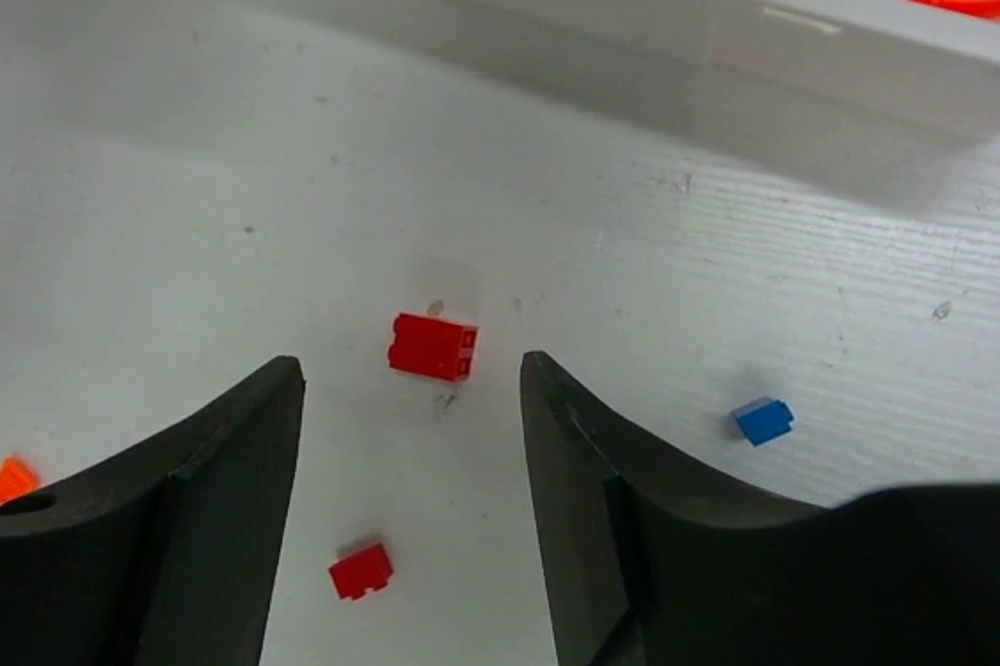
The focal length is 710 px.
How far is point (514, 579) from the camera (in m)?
0.196
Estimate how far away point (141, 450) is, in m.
0.094
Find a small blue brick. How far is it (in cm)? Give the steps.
Pixel: (764, 420)
Opposite edges: (742, 431), (788, 408)
Apparent span = sqrt((788 - 742)**2 + (431 - 408)**2) = 51 px
True span ~ 1.2 cm
Distance = focal length * true span / apparent span = 710 * 1.2 / 51 = 16.7 cm
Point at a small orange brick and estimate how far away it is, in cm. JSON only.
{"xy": [15, 478], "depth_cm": 25.3}
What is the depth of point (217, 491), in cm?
9.1
